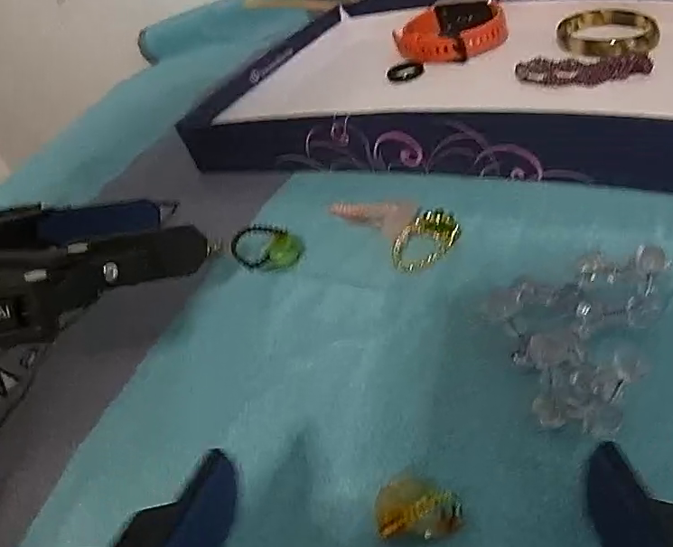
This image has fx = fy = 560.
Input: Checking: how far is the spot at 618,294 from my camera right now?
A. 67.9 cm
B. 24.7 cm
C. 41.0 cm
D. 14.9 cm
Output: D
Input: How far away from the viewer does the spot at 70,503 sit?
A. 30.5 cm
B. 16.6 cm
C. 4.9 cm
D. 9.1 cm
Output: B
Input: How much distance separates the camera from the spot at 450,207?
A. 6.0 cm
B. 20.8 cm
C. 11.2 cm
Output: B
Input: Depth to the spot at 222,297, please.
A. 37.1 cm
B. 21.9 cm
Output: B
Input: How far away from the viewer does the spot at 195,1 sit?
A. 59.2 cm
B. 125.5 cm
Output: A
